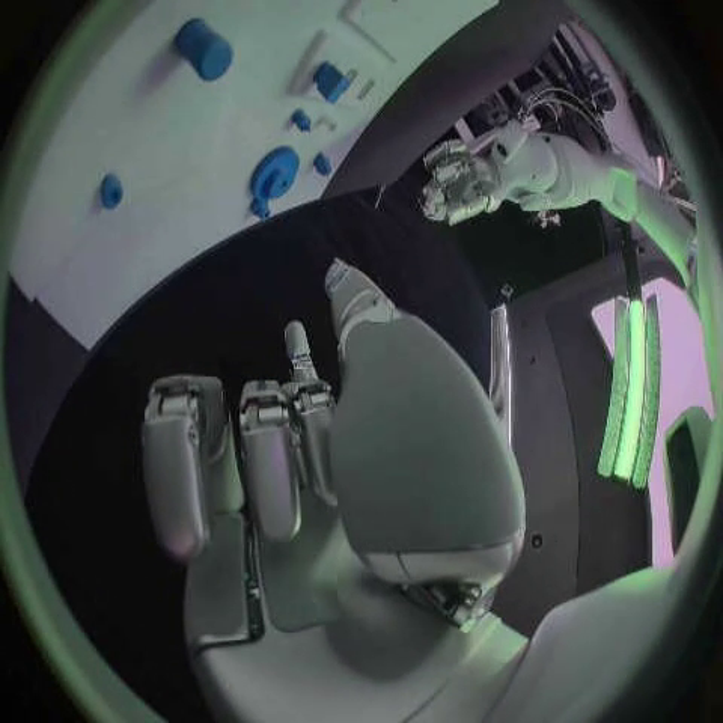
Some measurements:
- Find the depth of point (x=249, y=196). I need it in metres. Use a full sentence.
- From where the picture was taken, point (x=249, y=196) is about 0.185 metres away.
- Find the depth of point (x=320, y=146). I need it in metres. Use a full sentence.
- From where the picture was taken, point (x=320, y=146) is about 0.202 metres away.
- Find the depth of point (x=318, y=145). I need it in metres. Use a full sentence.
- From where the picture was taken, point (x=318, y=145) is about 0.197 metres away.
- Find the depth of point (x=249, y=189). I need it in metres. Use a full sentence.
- From where the picture was taken, point (x=249, y=189) is about 0.175 metres away.
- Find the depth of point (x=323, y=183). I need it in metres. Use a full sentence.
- From where the picture was taken, point (x=323, y=183) is about 0.294 metres away.
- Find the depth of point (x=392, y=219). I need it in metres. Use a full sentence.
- From where the picture was taken, point (x=392, y=219) is about 1.183 metres away.
